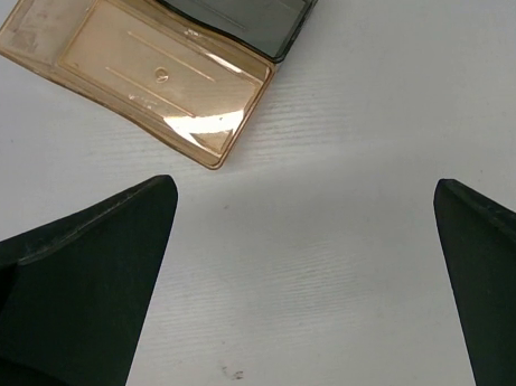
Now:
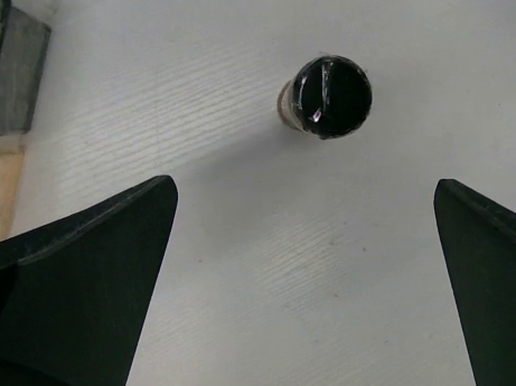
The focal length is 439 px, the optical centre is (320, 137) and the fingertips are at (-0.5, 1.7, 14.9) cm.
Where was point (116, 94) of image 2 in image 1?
[347, 65]
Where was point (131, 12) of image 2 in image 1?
[377, 7]
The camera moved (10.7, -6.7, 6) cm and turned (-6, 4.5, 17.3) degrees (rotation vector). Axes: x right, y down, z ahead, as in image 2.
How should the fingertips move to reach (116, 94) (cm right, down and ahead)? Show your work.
Same point in image 1: (347, 65)
Lens distortion: small
Corrected for the turn = (347, 65) rotated by (6, -4.5, -17.3) degrees = (283, 18)
Disparity in x = 283 - 116 = 167 px
Pixels from centre = 283 - 320 = -37 px
Depth = (focal length × move right - pixels from centre × move ahead) / disparity = (439 × 10.7 - (-37) × 6) / 167 = (4697.3 - (-222)) / 167 = 4919.3 / 167 = 29.5 cm
Right of the camera = (x - centre x) × depth / focal length = (116 - 320) × 29.5 / 439 = -13.7 cm
Down from the camera = (y - centre y) × depth / focal length = (94 - 137) × 29.5 / 439 = -2.9 cm
Offset = (right, down, depth) - fingertips = (-13.7, -2.9, 29.5) - (-0.5, 1.7, 14.9) = (-13.2, -4.6, 14.6) cm
Would the fingertips close on that exact spot? no
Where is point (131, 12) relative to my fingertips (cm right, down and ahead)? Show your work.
Same point in image 1: (377, 7)
Lens distortion: small
Corrected for the turn = (377, 7) rotated by (6, -4.5, -17.3) degrees = (295, -50)
Disparity in x = 295 - 131 = 164 px
Pixels from centre = 295 - 320 = -25 px
Depth = (focal length × move right - pixels from centre × move ahead) / disparity = (439 × 10.7 - (-25) × 6) / 164 = (4697.3 - (-150)) / 164 = 4847.3 / 164 = 29.6 cm
Right of the camera ≈ -12.9 cm
Down from the camera ≈ -8.5 cm
Offset = (right, down, depth) - fingertips = (-12.9, -8.5, 29.6) - (-0.5, 1.7, 14.9) = (-12.4, -10.2, 14.7) cm
Would the fingertips close on that exact spot? no
